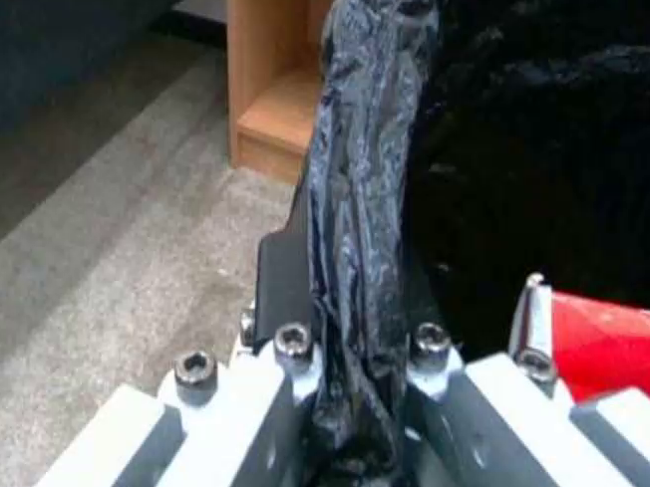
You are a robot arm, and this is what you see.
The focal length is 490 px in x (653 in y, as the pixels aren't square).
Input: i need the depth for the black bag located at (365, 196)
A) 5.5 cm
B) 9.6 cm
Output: B
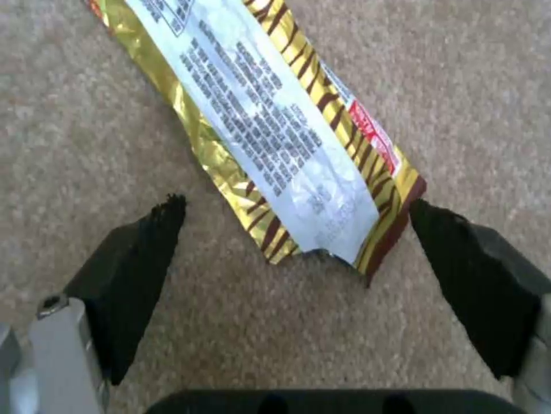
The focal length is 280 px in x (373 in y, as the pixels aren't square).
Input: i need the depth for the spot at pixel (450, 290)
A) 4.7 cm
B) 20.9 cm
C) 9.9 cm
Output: C
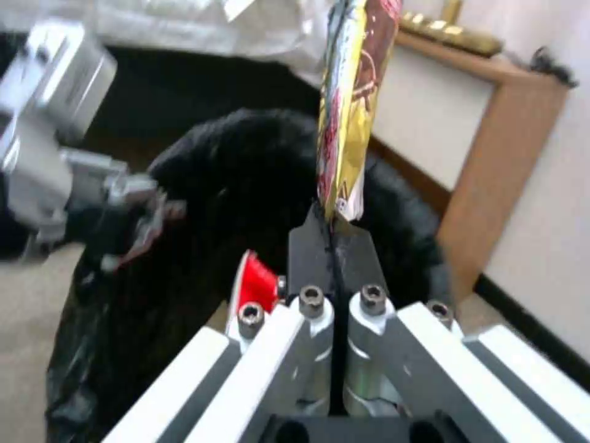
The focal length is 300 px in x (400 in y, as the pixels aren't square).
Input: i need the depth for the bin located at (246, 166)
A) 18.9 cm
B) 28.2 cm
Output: B
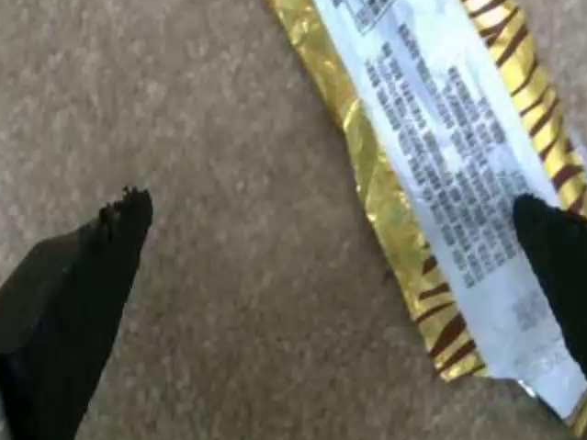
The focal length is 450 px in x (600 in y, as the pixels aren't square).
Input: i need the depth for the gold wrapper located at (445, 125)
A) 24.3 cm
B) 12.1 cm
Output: B
